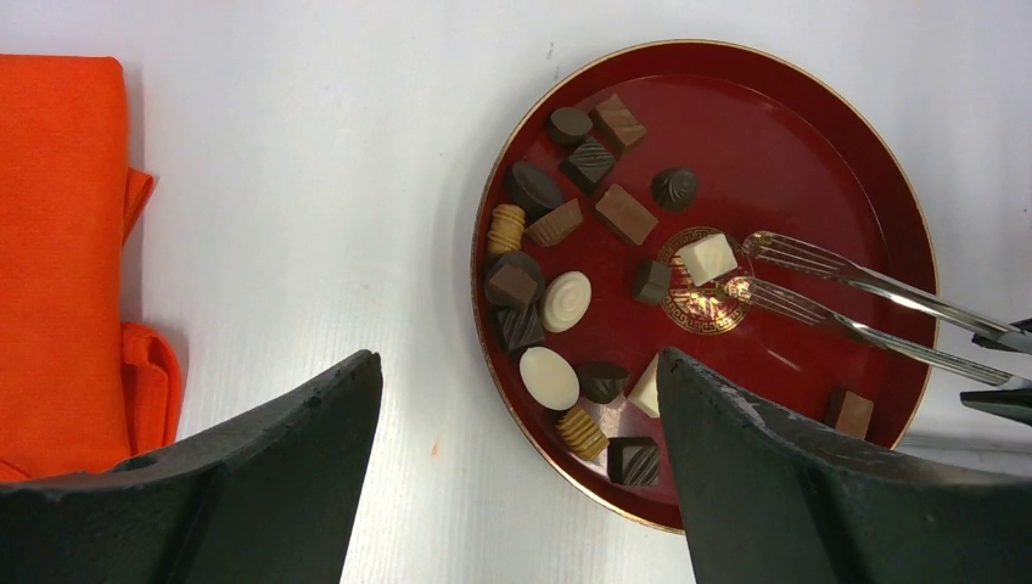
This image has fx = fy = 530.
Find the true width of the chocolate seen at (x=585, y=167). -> 28 millimetres
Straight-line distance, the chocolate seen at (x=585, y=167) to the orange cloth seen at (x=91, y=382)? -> 286 millimetres
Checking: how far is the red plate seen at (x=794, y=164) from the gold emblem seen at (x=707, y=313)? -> 124 millimetres
